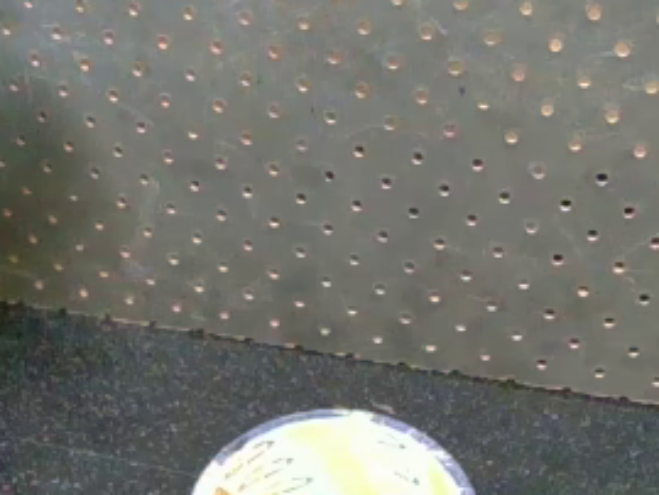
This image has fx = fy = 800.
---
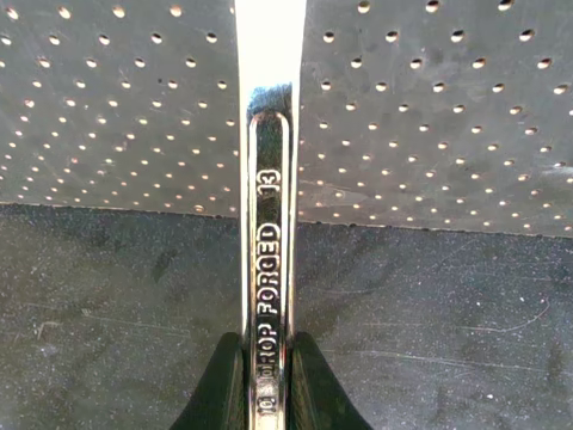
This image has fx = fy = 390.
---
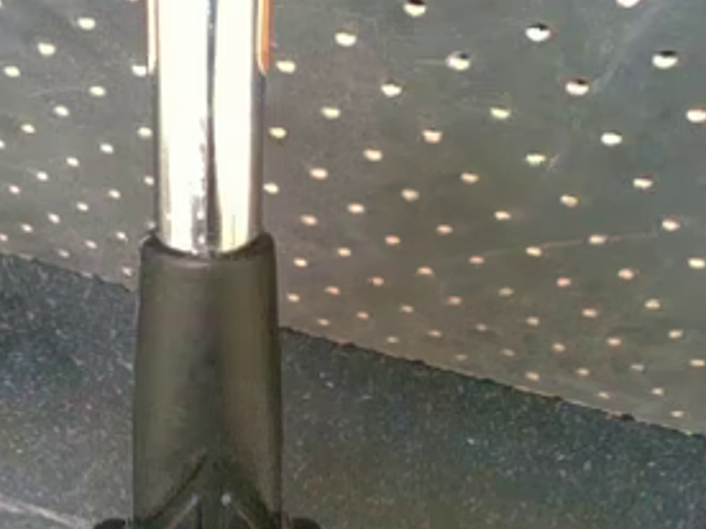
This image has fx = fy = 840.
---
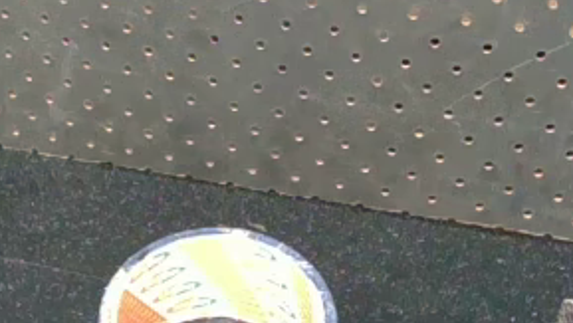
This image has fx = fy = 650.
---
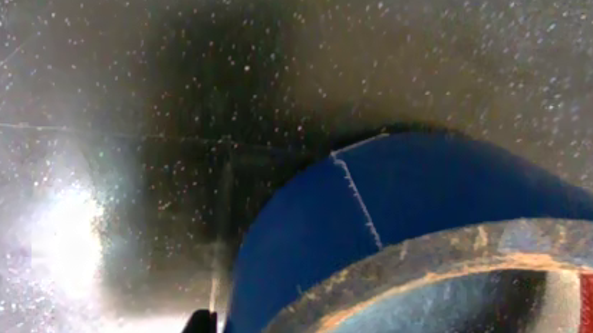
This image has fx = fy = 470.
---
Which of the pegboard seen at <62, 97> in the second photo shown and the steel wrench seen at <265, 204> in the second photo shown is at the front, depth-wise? the steel wrench
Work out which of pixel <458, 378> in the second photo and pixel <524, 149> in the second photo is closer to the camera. pixel <524, 149> in the second photo
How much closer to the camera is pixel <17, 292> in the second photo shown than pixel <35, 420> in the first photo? 6.8 centimeters
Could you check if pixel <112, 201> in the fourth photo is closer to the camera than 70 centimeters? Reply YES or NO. YES
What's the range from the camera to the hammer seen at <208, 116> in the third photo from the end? about 7.5 centimeters
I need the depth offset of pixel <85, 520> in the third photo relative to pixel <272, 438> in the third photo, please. about 20.3 centimeters
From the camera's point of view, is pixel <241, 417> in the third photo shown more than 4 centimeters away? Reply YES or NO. YES
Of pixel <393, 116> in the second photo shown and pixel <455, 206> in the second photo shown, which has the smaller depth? pixel <393, 116> in the second photo shown
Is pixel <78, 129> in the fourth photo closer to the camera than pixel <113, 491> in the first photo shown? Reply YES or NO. NO
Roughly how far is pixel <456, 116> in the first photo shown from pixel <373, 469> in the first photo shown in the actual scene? about 14.6 centimeters
